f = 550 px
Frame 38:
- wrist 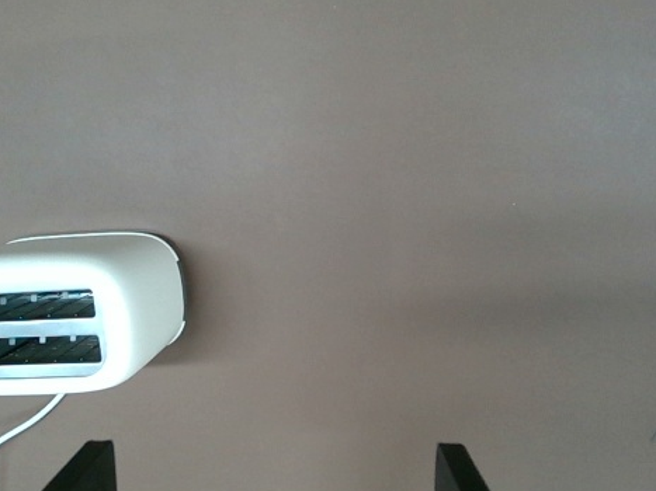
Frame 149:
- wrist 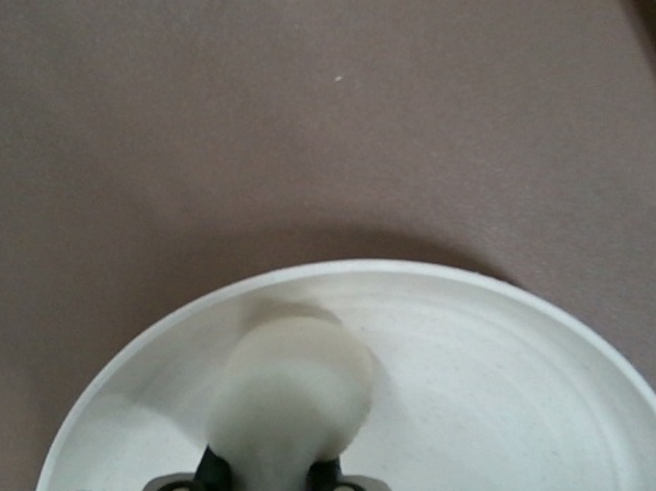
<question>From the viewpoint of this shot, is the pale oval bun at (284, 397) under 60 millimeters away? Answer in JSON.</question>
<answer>{"estimate": false}</answer>
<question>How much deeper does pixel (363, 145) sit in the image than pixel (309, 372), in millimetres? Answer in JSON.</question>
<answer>{"estimate_mm": 23}</answer>
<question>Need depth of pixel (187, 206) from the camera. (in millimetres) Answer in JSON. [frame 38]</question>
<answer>{"estimate_mm": 604}</answer>
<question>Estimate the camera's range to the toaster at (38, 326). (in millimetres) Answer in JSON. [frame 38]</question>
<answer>{"estimate_mm": 480}</answer>
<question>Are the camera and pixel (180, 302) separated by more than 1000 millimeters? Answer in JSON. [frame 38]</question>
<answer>{"estimate": false}</answer>
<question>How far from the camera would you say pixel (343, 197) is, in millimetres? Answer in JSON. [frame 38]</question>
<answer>{"estimate_mm": 597}</answer>
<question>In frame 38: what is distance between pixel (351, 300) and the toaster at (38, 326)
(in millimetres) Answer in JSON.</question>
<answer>{"estimate_mm": 318}</answer>
